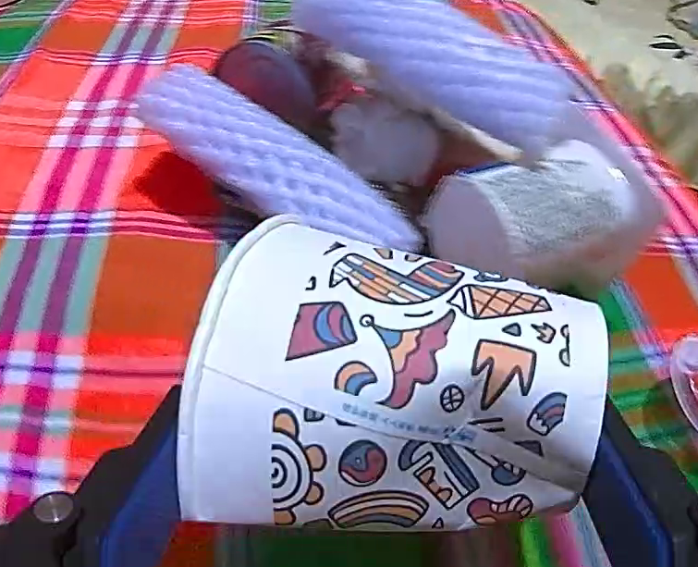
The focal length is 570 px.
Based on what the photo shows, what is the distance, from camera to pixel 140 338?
169 mm

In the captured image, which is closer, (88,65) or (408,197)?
(408,197)

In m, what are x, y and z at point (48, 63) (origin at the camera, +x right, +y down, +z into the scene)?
(-0.170, -0.119, 0.271)

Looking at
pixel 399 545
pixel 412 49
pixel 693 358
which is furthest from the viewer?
pixel 412 49

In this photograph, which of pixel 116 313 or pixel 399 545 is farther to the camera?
pixel 116 313

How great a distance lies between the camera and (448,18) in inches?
7.17

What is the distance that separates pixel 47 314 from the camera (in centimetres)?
16.7

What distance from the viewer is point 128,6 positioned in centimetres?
33.8

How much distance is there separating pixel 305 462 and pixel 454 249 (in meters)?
0.110

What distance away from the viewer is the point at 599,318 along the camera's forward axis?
0.107 m

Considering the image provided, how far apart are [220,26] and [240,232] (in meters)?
0.192

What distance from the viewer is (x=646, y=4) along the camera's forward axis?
1.010 meters

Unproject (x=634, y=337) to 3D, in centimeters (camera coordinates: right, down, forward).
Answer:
(11.3, 2.3, 20.7)

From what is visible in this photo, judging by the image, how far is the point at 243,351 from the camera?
0.337 ft

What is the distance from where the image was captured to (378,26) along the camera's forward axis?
18.7 centimetres

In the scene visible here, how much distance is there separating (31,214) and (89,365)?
7.7cm

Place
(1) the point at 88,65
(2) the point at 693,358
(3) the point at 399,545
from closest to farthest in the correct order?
1. (3) the point at 399,545
2. (2) the point at 693,358
3. (1) the point at 88,65

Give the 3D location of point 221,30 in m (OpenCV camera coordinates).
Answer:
(-0.082, -0.157, 0.328)

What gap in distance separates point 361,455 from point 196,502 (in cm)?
3.3

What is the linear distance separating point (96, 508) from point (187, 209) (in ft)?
0.491

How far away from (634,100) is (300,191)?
658mm

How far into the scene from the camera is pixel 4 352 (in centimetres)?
15.4
